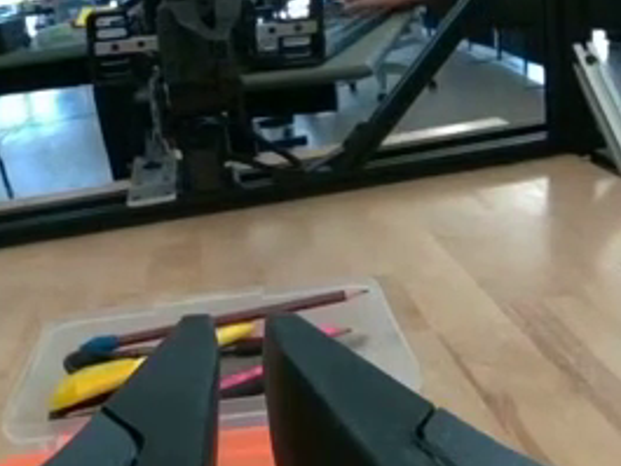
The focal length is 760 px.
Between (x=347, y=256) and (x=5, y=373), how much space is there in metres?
0.282

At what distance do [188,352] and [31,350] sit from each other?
0.484m

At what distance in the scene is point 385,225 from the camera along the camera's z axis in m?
0.682

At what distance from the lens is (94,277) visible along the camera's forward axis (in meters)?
0.648

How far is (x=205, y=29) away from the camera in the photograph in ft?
1.786

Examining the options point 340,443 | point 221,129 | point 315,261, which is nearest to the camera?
point 340,443

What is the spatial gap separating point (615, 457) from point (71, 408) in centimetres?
27.2

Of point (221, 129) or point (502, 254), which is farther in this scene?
point (221, 129)

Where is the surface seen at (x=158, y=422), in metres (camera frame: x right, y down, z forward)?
(-0.014, 0.018, 0.071)

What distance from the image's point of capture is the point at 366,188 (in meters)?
0.782

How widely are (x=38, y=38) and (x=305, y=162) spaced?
70.5 cm

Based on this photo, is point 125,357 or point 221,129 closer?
point 125,357

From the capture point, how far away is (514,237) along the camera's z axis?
0.631 metres

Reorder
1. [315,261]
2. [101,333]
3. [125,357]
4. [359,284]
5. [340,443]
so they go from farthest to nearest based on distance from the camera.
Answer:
[315,261], [359,284], [101,333], [125,357], [340,443]

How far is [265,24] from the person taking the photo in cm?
59.4

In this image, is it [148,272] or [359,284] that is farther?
[148,272]

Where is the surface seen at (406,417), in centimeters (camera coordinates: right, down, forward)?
(0.9, 1.8, 7.6)

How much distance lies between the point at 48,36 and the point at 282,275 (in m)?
0.892

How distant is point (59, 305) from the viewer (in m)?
0.596

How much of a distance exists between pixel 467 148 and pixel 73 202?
41.7 cm

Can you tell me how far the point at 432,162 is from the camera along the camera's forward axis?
0.796m

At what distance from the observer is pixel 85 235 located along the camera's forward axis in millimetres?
749

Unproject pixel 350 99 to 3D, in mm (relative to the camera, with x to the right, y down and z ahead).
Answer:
(52, -193, 1118)
